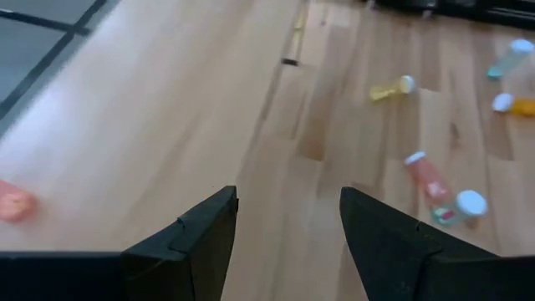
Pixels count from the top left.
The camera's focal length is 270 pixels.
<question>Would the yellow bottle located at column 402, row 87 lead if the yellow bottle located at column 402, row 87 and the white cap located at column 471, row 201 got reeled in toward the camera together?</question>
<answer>no</answer>
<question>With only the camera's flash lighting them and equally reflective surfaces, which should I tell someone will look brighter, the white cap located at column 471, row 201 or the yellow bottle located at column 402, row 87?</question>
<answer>the white cap</answer>
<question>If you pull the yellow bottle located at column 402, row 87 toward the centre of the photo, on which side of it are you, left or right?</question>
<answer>left</answer>
